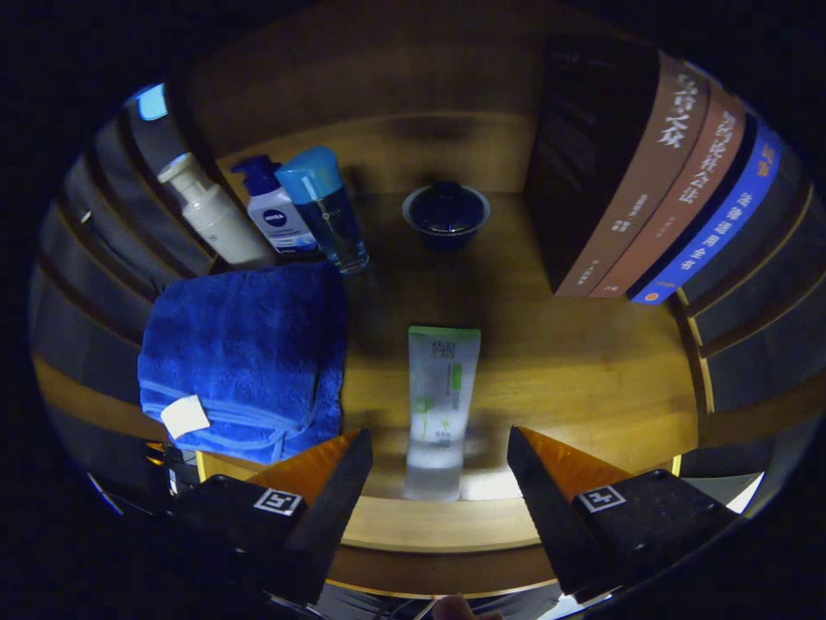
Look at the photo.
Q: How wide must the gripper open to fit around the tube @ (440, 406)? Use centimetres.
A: Something like 4.0 cm.
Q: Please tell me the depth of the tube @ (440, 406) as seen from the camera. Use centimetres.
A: I'd estimate 17.9 cm.
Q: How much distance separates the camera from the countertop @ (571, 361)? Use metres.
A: Maybe 0.210 m.
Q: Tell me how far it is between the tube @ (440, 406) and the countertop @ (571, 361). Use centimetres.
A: It comes to 11.5 cm.
